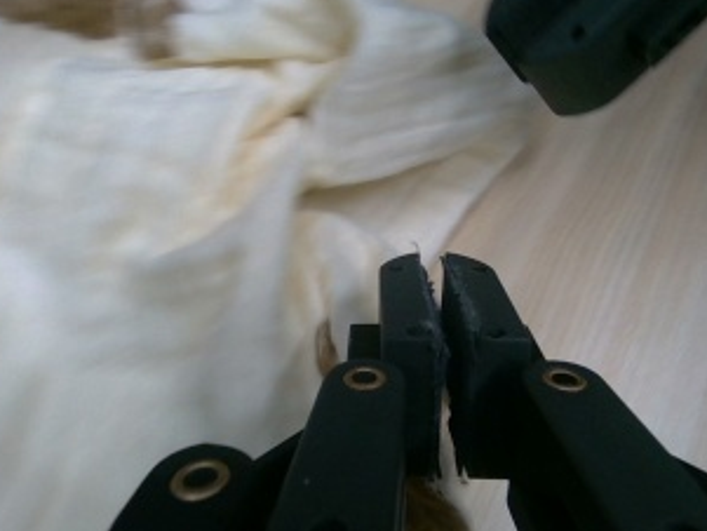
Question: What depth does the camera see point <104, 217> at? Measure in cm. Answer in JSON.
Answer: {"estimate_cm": 13.8}

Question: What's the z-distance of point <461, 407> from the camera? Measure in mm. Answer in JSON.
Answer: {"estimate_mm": 81}

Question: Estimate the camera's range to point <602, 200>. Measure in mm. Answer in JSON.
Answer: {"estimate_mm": 160}

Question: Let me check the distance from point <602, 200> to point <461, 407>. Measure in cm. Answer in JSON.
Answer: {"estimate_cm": 11.0}

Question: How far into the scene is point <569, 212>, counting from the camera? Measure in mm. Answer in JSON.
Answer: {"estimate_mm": 157}

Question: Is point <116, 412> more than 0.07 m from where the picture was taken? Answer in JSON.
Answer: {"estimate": true}

